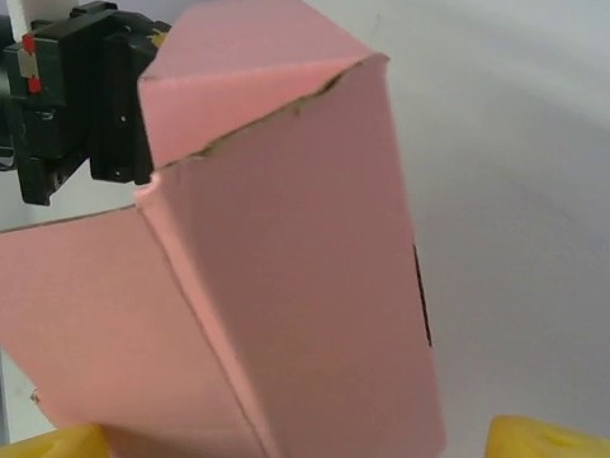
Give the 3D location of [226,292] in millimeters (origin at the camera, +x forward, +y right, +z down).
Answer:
(72, -11, 9)

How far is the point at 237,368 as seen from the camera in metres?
0.076

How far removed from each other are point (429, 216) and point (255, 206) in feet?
0.982

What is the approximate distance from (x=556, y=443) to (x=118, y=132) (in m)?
0.174

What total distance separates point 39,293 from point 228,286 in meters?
0.030

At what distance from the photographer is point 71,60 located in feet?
0.556

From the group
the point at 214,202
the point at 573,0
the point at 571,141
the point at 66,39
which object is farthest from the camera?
the point at 573,0

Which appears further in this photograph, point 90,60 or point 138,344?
point 90,60

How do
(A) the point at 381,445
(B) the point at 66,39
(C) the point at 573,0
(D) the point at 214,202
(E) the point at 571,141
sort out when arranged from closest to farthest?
1. (D) the point at 214,202
2. (A) the point at 381,445
3. (B) the point at 66,39
4. (E) the point at 571,141
5. (C) the point at 573,0

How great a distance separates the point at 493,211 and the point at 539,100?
105 mm

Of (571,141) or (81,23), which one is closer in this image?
(81,23)

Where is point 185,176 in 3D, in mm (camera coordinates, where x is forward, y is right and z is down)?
(64, -15, -7)

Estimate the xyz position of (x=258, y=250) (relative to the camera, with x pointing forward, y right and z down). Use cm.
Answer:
(7.4, -0.7, 0.3)

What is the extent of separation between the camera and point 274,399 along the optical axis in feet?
0.267

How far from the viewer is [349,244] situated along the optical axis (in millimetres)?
86

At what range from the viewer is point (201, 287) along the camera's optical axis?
0.226ft

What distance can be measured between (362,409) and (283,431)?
20 millimetres

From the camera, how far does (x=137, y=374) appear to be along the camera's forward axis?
80 mm

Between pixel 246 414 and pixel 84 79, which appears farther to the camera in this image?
pixel 84 79

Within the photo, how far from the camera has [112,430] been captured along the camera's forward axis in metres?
0.089

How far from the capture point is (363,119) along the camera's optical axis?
8.1 cm

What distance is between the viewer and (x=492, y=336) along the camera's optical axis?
290 mm

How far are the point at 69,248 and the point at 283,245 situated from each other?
3.1cm
